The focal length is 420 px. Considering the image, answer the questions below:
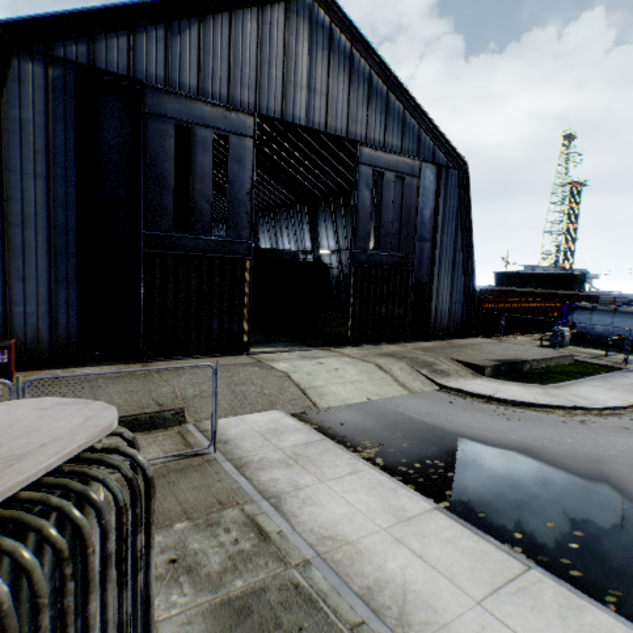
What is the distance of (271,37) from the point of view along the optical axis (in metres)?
18.3

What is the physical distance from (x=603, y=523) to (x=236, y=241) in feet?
50.6

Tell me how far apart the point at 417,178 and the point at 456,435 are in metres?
16.2

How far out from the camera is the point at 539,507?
8.48 meters

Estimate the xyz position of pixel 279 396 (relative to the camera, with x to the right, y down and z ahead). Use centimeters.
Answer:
(-123, 272, 1428)

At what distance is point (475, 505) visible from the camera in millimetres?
8474

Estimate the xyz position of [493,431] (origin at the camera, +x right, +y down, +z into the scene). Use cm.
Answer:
(538, 350, 1267)

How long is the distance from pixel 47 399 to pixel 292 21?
2025 cm

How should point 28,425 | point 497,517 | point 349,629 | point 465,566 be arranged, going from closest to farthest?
point 28,425
point 349,629
point 465,566
point 497,517

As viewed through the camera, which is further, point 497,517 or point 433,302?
point 433,302

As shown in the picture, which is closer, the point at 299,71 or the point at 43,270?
the point at 43,270

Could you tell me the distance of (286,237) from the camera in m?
46.0

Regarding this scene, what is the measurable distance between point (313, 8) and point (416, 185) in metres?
9.92

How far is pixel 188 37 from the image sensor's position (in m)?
16.4

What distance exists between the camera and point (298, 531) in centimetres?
704

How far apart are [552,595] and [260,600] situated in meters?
4.05

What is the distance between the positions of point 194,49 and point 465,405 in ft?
56.5

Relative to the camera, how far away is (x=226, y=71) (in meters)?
17.4

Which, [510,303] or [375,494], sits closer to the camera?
[375,494]

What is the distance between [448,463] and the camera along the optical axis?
10357 mm

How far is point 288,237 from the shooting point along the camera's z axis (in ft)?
149

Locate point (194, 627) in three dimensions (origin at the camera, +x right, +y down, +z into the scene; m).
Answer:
(-1.47, 3.75, 5.08)

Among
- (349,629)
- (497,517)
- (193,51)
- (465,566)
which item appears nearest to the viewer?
(349,629)
